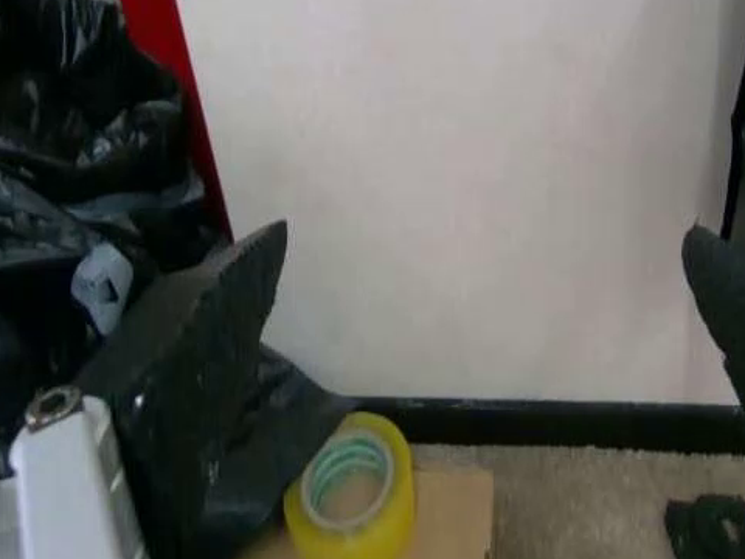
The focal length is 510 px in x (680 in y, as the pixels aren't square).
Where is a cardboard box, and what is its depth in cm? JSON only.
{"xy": [453, 500], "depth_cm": 49.9}
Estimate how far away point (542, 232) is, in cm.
50.0
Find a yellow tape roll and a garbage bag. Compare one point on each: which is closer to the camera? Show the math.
Yellow tape roll: pixel (368, 541), depth ≈ 44.1 cm
Garbage bag: pixel (191, 466), depth ≈ 8.2 cm
Depths: 8.2 < 44.1
Closer to the camera: garbage bag
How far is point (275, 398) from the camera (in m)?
0.563
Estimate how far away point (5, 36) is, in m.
0.548
